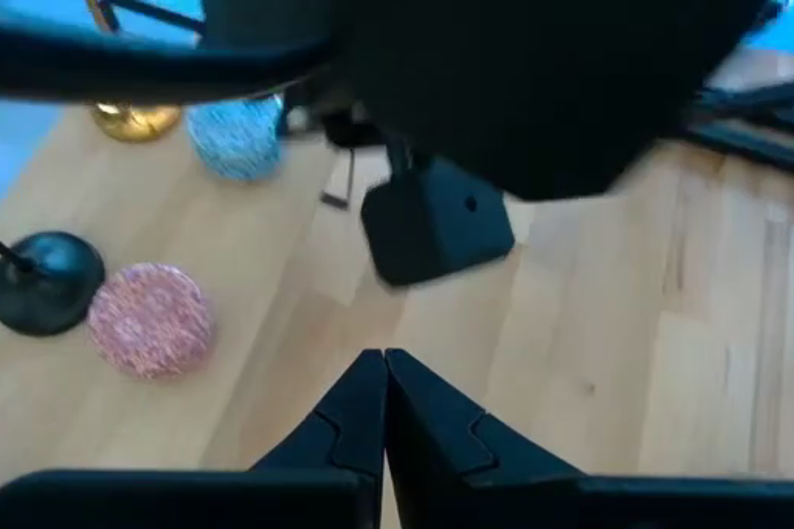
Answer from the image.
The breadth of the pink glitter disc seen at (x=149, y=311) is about sixty millimetres.
